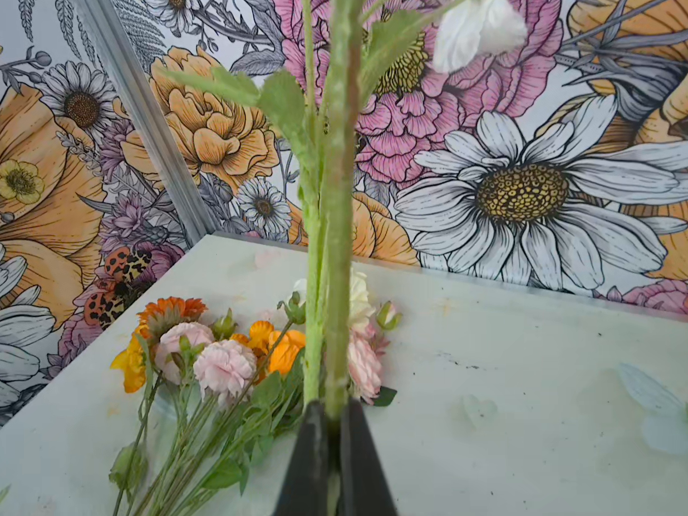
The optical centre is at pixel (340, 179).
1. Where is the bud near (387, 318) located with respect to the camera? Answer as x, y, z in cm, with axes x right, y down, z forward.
[6.7, 13.2, 47.5]
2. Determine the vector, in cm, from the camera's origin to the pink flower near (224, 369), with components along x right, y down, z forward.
[-12.9, 17.8, 43.7]
